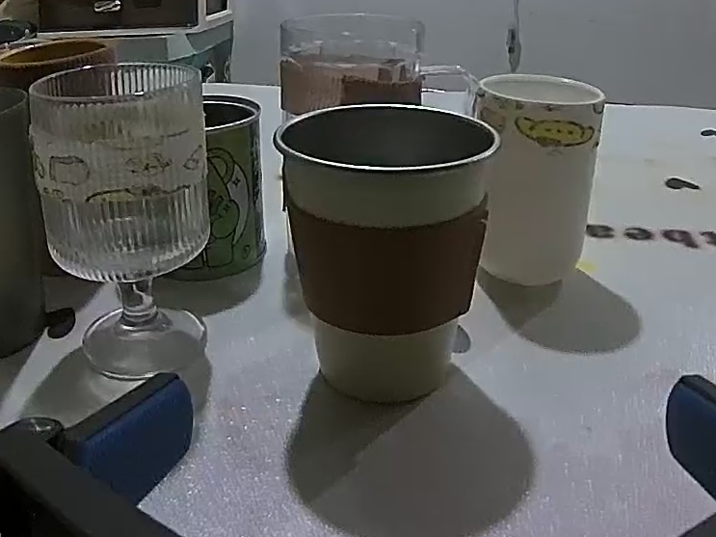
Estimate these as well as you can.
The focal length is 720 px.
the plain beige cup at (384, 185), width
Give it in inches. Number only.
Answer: 2.8
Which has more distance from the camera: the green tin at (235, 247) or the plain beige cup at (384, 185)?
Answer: green tin
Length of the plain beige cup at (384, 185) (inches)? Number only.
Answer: 4.8
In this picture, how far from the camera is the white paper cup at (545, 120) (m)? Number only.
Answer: 0.335
